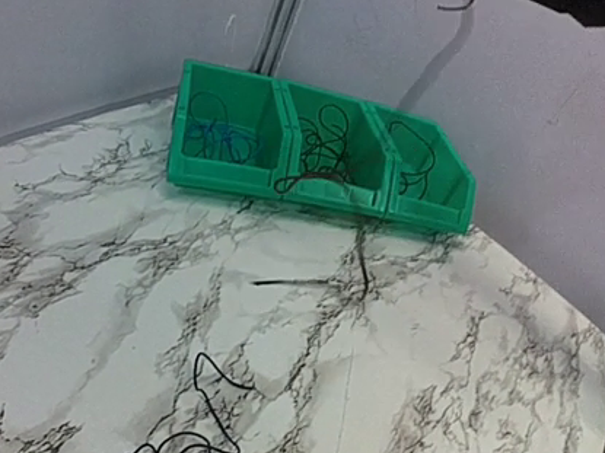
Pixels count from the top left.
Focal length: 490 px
measured depth of point (350, 178) (cm) = 62.4
3D distance between point (509, 155) and point (194, 203) (cm) = 44.4
point (57, 86) → point (454, 166) length (cm) = 50.6
camera distance point (223, 111) minus point (194, 203) (cm) = 11.6
point (509, 155) depth (cm) = 65.9
depth separation point (60, 201) to point (454, 166) (cm) = 18.5
distance from camera to point (57, 86) (cm) = 52.3
3D dist point (350, 178) to point (60, 201) (cm) = 35.1
